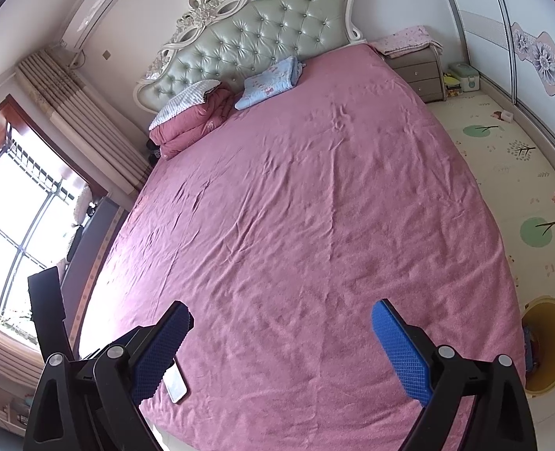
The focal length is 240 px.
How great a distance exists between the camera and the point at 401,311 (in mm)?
369

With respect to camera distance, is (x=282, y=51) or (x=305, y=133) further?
(x=282, y=51)

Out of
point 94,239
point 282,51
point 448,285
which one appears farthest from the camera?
point 94,239

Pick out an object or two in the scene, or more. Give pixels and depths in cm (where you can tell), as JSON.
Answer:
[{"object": "yellow bin", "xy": [551, 345]}, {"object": "nightstand", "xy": [418, 71], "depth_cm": 120.0}]

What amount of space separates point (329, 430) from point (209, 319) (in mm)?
418

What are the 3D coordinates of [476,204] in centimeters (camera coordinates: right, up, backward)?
(44.1, 5.4, -39.7)

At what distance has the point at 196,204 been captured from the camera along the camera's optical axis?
1.020 m

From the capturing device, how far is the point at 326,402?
13.07 inches

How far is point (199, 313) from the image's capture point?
62.6 centimetres

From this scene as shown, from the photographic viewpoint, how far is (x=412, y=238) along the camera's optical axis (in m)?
0.442

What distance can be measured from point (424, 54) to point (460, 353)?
68.65 inches

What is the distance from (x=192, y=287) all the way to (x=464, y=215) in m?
0.765

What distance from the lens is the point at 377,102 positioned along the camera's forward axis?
779 mm

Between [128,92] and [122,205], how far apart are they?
1.193m

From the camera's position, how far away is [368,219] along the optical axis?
0.522 metres

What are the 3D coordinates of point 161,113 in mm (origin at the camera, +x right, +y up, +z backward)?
(-941, 925, -1642)

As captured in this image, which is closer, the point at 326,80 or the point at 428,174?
the point at 428,174

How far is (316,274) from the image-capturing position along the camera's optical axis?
0.512 m
